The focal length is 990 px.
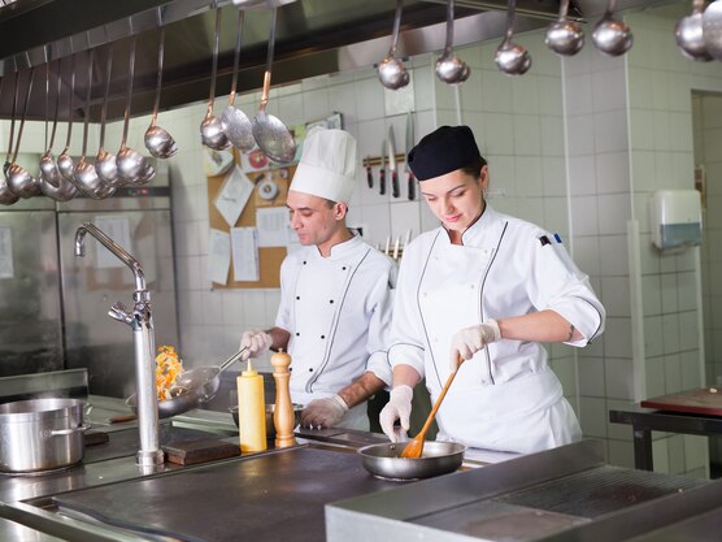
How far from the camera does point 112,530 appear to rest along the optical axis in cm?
192

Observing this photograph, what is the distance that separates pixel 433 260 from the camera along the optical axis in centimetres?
303

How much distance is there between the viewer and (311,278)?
3649 mm

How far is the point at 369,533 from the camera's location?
1.55m

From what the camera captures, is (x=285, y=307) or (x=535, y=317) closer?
(x=535, y=317)

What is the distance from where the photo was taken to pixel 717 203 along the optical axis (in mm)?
6701

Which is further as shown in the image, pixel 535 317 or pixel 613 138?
pixel 613 138

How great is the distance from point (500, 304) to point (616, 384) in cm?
275

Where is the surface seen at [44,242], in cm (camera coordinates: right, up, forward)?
(-184, 17, 578)

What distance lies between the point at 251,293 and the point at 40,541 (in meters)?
4.22

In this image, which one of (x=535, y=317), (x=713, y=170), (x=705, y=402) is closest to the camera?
(x=535, y=317)

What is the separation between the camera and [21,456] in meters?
2.46

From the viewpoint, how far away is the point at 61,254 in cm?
583

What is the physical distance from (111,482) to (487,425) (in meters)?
1.08

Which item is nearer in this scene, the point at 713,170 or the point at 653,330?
the point at 653,330

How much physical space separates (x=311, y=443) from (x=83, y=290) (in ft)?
11.7

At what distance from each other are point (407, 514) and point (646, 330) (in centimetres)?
404

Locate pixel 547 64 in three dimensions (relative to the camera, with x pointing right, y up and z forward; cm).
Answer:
(104, 115, 553)

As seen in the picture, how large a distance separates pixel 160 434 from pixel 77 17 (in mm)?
1204

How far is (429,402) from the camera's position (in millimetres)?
4140

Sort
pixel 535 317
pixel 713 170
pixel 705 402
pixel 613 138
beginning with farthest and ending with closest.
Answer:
pixel 713 170
pixel 613 138
pixel 705 402
pixel 535 317

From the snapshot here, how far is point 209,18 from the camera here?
294cm

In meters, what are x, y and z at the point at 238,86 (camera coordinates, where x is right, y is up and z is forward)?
(-0.44, 0.67, 3.59)
